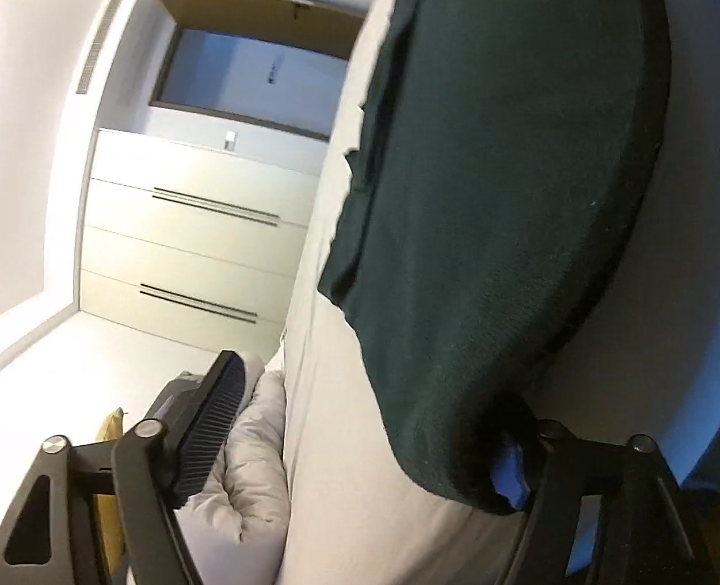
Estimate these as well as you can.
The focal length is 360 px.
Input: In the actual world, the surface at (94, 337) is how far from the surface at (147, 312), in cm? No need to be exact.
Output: 53 cm
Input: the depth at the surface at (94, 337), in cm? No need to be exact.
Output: 229 cm
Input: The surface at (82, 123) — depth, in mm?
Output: 1976 mm
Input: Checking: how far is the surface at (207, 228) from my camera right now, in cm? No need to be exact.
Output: 252 cm
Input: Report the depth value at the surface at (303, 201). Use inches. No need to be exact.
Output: 103 in
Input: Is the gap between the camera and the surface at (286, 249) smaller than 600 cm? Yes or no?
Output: yes
